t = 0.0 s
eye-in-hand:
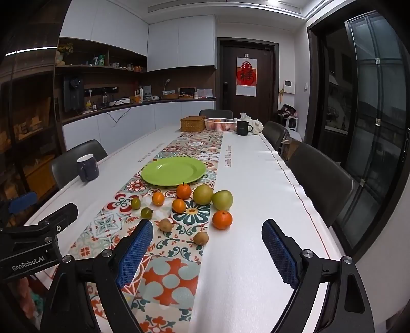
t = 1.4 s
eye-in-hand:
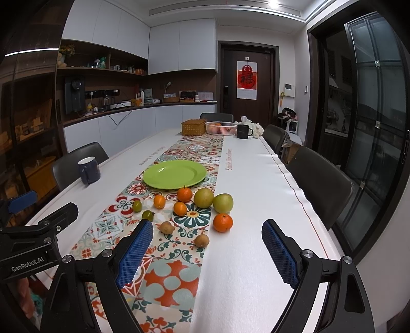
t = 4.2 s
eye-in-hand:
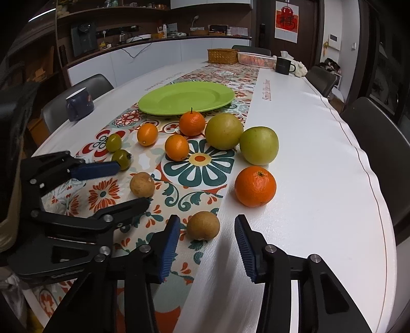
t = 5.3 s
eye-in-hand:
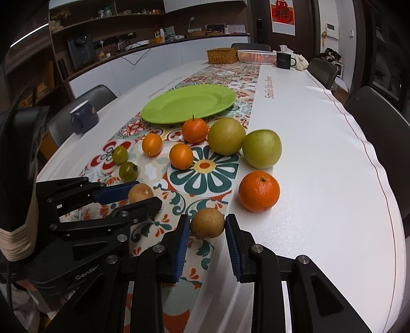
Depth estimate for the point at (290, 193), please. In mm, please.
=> 167 millimeters.
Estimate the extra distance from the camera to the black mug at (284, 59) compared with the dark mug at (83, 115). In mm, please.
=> 265 millimeters.
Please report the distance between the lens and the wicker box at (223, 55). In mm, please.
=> 733 millimeters.
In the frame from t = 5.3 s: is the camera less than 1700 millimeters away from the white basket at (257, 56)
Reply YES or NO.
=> YES.
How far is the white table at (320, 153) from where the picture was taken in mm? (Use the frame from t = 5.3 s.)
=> 203 millimeters.
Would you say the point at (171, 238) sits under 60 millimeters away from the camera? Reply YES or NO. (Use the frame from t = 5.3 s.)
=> NO.
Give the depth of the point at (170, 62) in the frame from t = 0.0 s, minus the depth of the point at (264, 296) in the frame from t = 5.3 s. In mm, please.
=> 1729 millimeters.
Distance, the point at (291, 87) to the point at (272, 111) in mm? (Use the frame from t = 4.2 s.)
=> 328 millimeters.
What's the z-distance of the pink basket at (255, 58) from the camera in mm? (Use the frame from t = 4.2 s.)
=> 705 millimeters.
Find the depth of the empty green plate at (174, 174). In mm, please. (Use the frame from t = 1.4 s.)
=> 555 millimeters.
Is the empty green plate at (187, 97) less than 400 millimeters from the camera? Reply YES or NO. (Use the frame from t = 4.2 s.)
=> YES.
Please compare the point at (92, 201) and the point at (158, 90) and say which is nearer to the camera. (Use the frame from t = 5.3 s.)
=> The point at (92, 201).
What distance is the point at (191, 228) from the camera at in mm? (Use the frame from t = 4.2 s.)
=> 125 millimeters.
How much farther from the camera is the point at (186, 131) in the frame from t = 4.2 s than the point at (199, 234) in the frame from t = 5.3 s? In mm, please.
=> 112 millimeters.
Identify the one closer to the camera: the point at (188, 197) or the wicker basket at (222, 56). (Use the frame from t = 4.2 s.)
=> The point at (188, 197).
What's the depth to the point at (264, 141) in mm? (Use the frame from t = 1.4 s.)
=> 1073 millimeters.
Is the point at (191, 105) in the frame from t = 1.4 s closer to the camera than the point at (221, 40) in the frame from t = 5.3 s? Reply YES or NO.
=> NO.
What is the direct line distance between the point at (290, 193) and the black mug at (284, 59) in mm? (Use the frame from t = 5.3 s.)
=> 855 millimeters.
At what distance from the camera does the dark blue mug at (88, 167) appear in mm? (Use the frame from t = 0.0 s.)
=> 469 millimeters.
